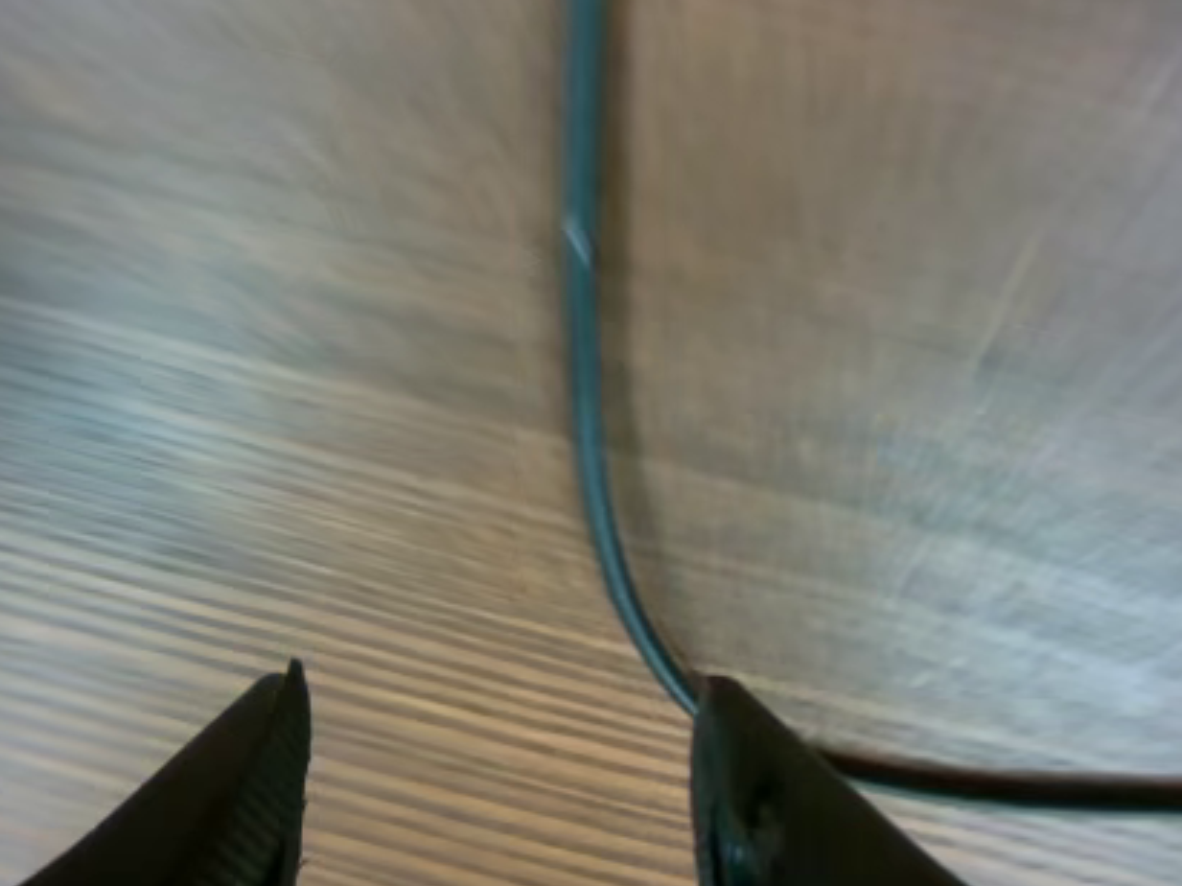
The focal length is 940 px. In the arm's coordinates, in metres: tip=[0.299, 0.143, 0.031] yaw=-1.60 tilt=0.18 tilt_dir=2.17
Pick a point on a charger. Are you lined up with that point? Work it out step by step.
Charger: at (582, 381)
Spot straight below the gripper: (545, 475)
Gap right in the image: about 0.005 m
Gap up in the image: about 0.015 m
Image right, in the arm's axes = (cos(yaw), sin(yaw)) = (cos(-1.60), sin(-1.60)) = (-0.029, -1.000)
Image up, in the arm's axes = (-sin(yaw), cos(yaw)) = (1.000, -0.029)
Move = gap right * image right + gap up * image up = 0.005 * (-0.029, -1.000) + 0.015 * (1.000, -0.029) = (0.015, -0.005) m
Target = tip + move = (0.299, 0.143) + (0.015, -0.005) = (0.314, 0.138) m
Distance to move = sqrt(0.015^2 + (-0.005)^2) = 0.016 m
Lined up (within 0.02 m)? 0.016 < 0.02, so yes
